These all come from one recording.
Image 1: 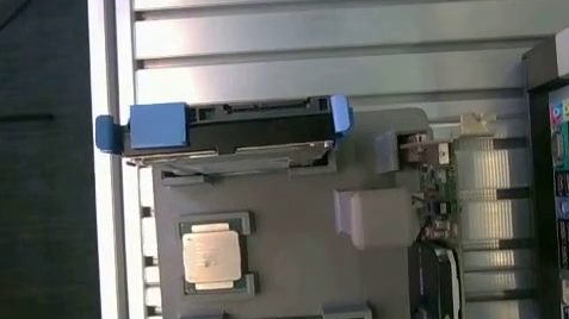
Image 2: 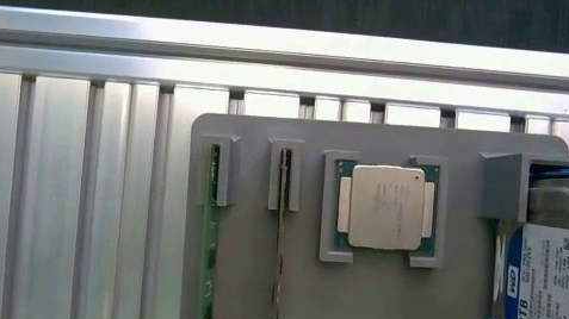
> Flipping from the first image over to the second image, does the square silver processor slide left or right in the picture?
right
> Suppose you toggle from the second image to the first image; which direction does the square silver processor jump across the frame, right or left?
left
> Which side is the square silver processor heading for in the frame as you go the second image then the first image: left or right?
left
